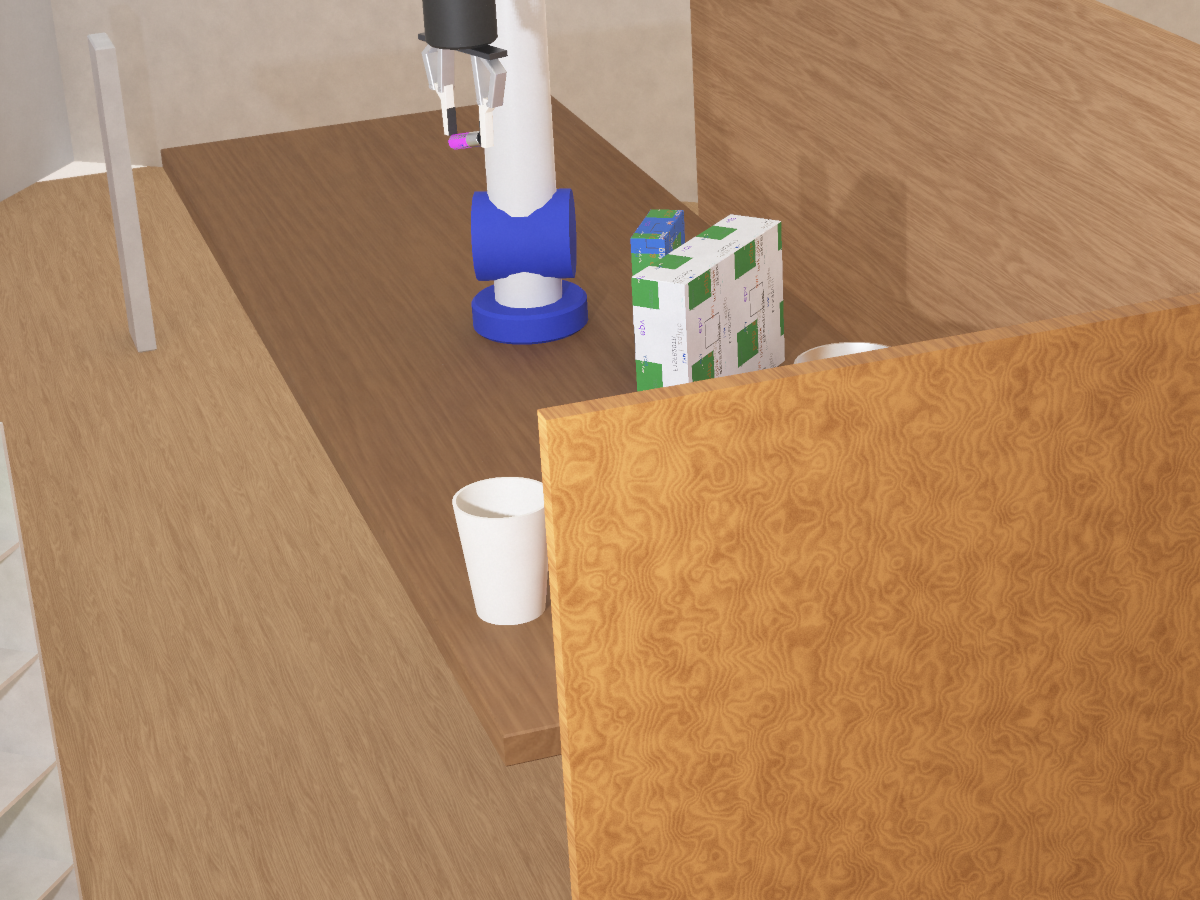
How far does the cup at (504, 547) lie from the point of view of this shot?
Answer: 2.09 m
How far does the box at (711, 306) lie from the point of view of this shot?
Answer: 2.49 m
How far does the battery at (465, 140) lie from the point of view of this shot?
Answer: 2.27 m
